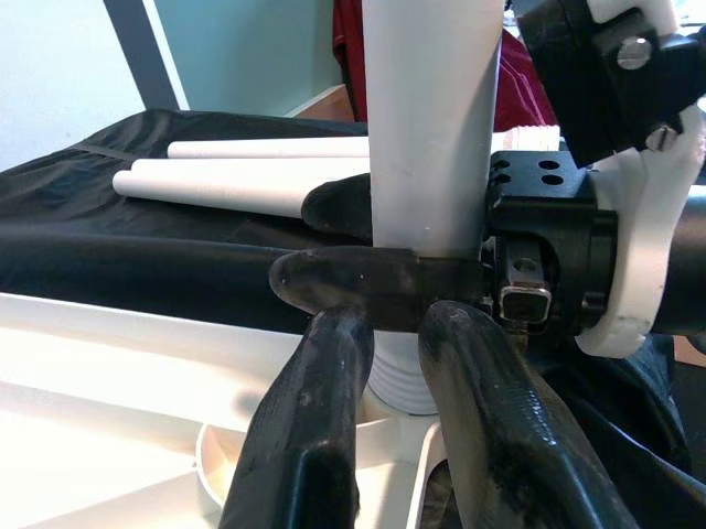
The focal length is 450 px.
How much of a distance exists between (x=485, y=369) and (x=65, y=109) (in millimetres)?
732

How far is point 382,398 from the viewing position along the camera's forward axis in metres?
0.178

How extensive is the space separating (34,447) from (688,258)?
25.7 centimetres

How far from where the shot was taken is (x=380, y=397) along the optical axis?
7.05 inches

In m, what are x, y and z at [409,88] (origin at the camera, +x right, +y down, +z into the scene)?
(0.013, -0.043, 0.110)

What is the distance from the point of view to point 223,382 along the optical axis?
218 mm

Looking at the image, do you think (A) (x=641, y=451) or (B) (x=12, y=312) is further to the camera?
(B) (x=12, y=312)

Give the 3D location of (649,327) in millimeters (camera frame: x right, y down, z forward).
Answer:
(77, 17, 115)

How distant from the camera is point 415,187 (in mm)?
124

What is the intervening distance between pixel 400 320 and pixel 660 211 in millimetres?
72

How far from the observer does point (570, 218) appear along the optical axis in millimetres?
115

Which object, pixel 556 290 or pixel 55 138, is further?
pixel 55 138

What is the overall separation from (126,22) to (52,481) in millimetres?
722

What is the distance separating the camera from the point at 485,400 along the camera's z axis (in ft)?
0.214

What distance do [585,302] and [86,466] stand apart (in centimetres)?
20.4

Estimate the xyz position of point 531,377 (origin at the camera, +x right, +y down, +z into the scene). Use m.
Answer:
(0.028, 0.018, 0.070)

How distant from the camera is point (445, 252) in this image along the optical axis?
0.436 feet

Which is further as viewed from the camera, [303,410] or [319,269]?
[319,269]

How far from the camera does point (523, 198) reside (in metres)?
0.119

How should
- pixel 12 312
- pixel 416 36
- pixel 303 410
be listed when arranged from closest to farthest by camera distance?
pixel 303 410 → pixel 416 36 → pixel 12 312

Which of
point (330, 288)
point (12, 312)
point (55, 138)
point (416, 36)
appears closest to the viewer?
point (416, 36)

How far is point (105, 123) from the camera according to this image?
67.7 centimetres
